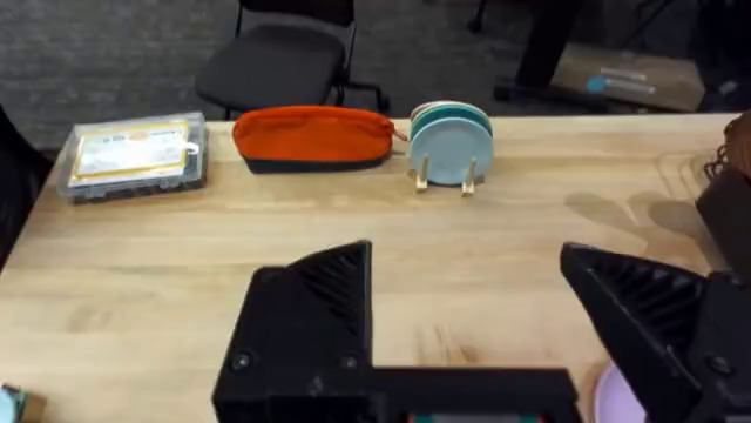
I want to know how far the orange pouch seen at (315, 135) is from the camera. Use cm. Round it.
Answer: about 62 cm
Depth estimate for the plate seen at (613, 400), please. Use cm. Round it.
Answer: about 48 cm
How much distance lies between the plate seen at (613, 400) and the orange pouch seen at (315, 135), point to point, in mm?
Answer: about 497 mm
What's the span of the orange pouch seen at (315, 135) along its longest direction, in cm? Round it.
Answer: about 23 cm
